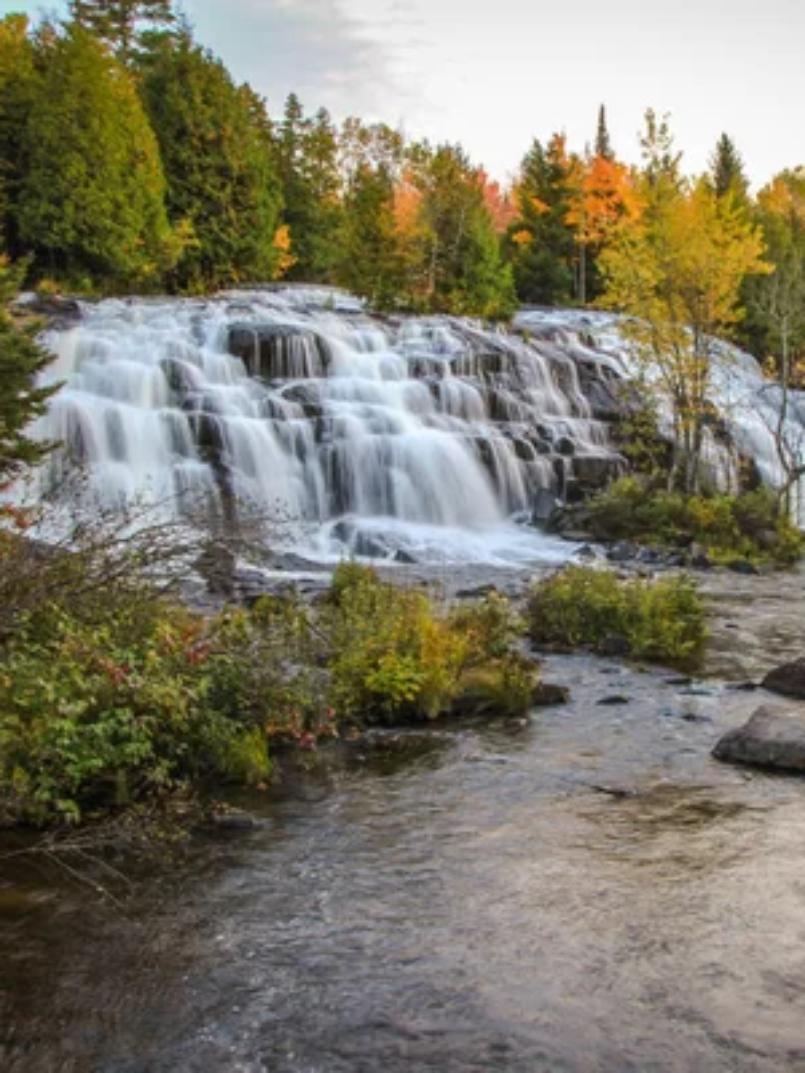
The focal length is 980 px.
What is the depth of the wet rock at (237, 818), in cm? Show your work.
Edges: (210, 819), (263, 822)
True span ≈ 40.2 cm
Span in the image = √((263 - 210)² + (822 - 819)²) = 53 px
Distance = focal length × true span / span in the image = 980 × 40.2 / 53 = 743.3 cm
